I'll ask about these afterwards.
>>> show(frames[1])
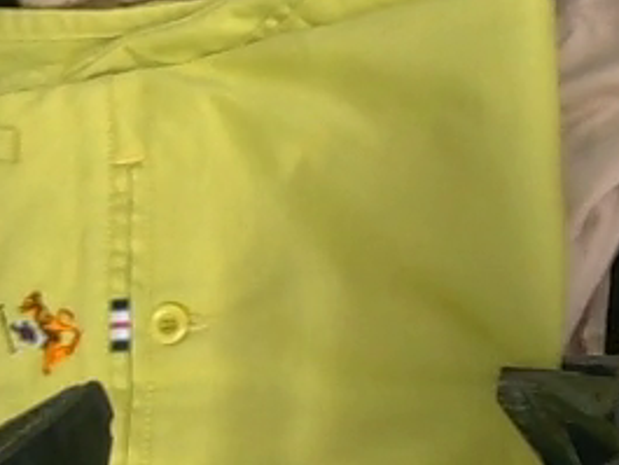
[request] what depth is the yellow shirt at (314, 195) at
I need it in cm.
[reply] roughly 33.3 cm
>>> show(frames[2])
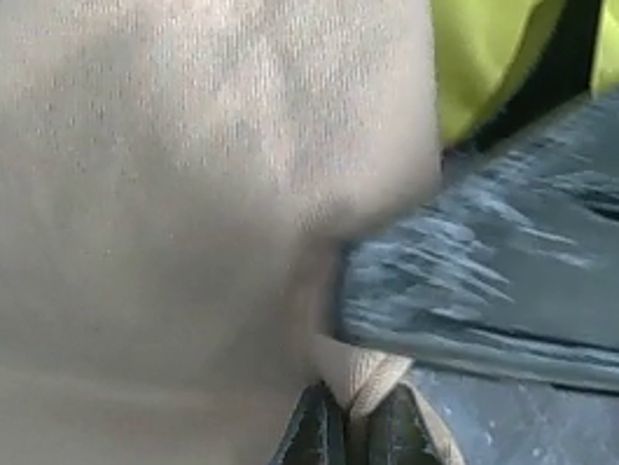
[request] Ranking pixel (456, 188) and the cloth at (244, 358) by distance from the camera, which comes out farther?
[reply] the cloth at (244, 358)
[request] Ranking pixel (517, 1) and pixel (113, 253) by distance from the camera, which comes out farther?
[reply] pixel (517, 1)
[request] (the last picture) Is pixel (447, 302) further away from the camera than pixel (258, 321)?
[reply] no
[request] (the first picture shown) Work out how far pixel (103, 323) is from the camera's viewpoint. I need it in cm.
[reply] roughly 34.9 cm
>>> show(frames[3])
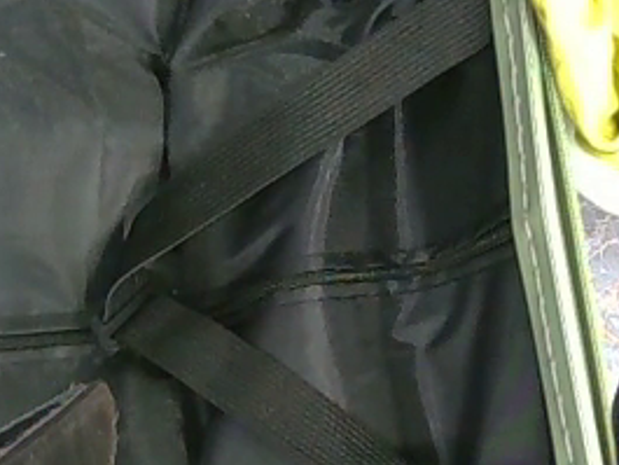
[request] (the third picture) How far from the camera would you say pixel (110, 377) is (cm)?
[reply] roughly 31.2 cm
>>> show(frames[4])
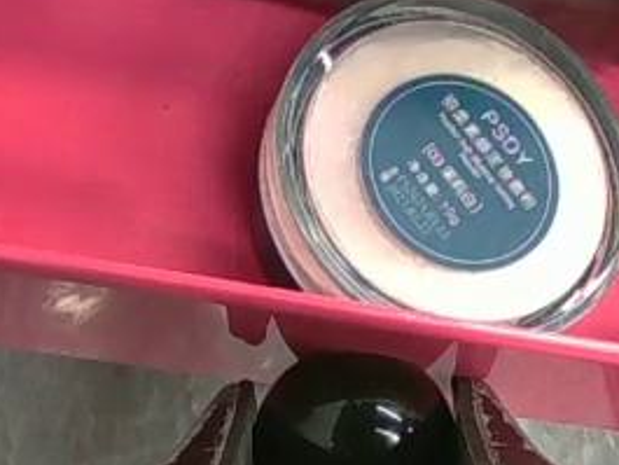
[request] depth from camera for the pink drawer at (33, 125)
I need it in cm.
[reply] roughly 15.9 cm
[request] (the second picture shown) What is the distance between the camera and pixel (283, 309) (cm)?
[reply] roughly 15.0 cm
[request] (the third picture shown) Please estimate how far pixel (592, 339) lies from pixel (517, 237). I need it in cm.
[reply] roughly 3.8 cm
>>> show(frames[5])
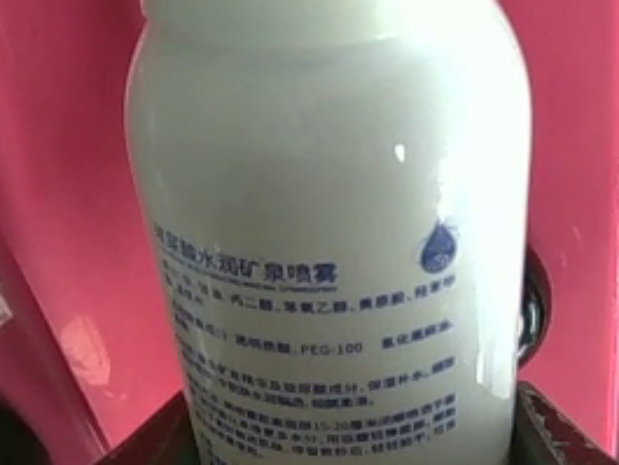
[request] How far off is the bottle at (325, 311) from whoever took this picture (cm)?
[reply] roughly 9.4 cm
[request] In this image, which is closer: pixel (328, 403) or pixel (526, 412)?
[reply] pixel (328, 403)
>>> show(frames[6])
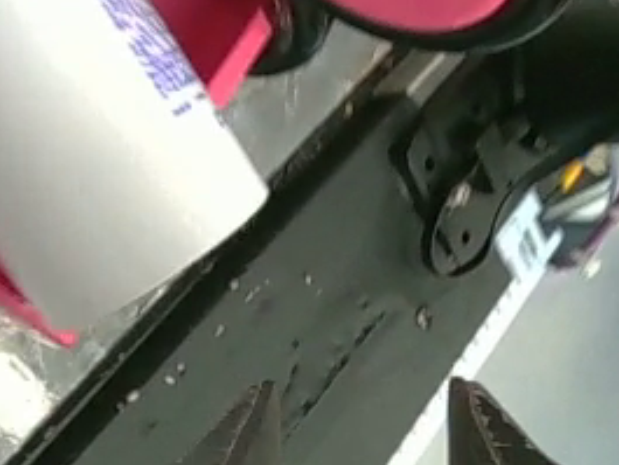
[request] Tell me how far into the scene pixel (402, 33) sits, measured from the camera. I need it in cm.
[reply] roughly 17.1 cm
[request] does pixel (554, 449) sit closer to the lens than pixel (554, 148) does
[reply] no
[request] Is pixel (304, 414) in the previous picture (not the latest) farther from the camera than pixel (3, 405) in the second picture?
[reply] no
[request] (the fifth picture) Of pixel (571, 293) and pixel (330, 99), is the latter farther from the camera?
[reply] no
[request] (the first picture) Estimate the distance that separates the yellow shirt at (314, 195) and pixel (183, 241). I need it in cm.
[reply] roughly 5.3 cm
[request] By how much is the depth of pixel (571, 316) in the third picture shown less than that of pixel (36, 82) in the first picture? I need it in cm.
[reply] 12.1 cm
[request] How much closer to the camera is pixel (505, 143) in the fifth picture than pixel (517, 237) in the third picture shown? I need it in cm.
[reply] 17.8 cm
